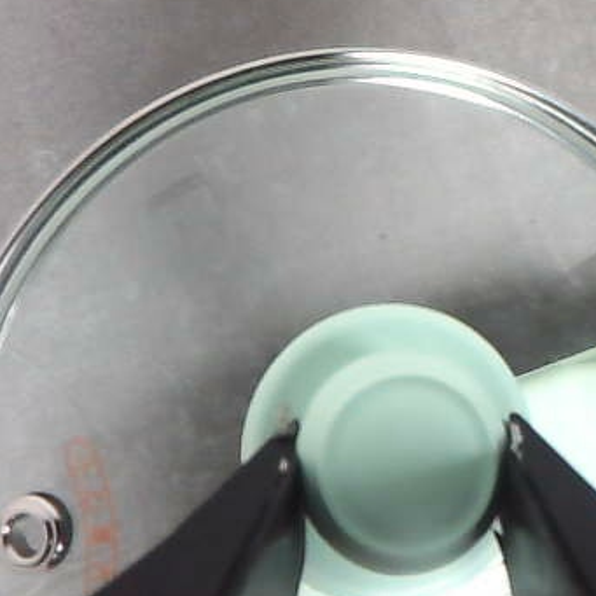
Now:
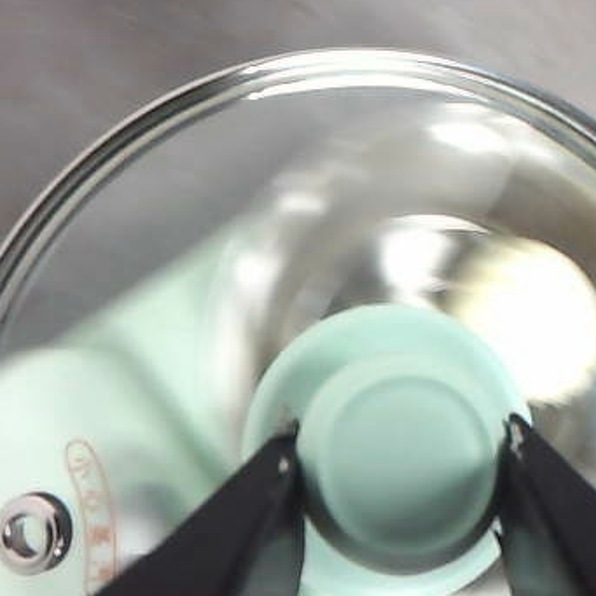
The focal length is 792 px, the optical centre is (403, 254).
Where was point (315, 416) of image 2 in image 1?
moved
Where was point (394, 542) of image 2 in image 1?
moved
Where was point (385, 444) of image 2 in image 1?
moved
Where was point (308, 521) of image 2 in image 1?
moved
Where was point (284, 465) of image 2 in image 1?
on the gripper
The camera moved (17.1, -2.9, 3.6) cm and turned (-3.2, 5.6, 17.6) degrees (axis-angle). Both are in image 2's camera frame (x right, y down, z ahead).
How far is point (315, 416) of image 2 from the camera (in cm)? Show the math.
In image 1: it moved, so can't triangulate
Estimated depth ≈ 10.8 cm
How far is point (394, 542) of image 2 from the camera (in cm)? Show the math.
In image 1: it moved, so can't triangulate
Estimated depth ≈ 10.3 cm
